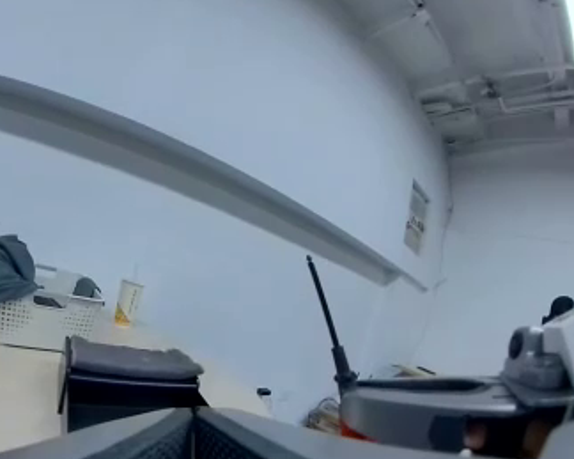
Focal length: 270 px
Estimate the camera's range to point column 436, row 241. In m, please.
2.79 meters
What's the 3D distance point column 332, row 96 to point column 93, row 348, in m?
1.75 meters
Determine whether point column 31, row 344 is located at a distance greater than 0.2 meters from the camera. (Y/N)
Y
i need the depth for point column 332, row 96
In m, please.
1.64 meters
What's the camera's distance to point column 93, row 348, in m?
0.35 meters
